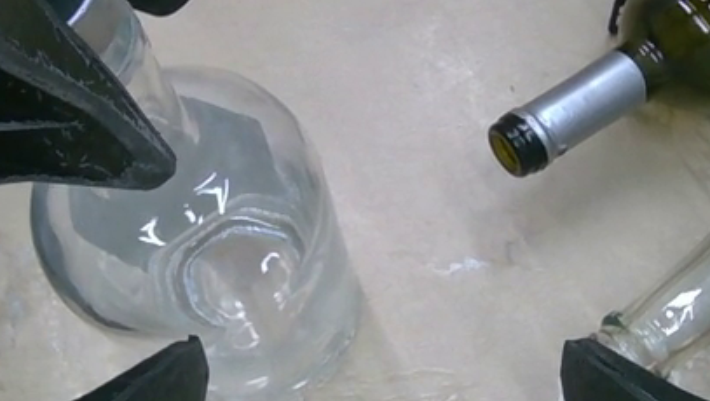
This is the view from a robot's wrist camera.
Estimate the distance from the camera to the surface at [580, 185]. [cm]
37.2 centimetres

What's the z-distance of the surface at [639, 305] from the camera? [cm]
29.3 centimetres

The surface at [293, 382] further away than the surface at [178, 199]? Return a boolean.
true

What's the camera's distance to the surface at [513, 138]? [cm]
31.6 centimetres

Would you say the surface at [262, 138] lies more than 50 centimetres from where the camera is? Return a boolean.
false

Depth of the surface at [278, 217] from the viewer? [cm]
22.9 centimetres

